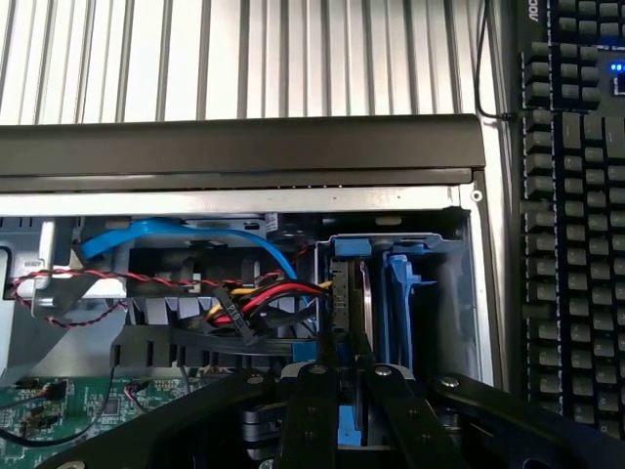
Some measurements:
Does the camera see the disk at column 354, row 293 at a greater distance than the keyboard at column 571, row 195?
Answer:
No
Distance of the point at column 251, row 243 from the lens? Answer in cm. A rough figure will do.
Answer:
The depth is 23 centimetres.
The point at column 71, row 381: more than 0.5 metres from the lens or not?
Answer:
No
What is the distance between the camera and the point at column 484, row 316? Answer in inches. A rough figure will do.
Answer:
Roughly 6 inches.
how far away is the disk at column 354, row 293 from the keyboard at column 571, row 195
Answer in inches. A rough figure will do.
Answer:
It comes to 9 inches.
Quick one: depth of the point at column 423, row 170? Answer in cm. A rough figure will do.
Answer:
17 centimetres, roughly.
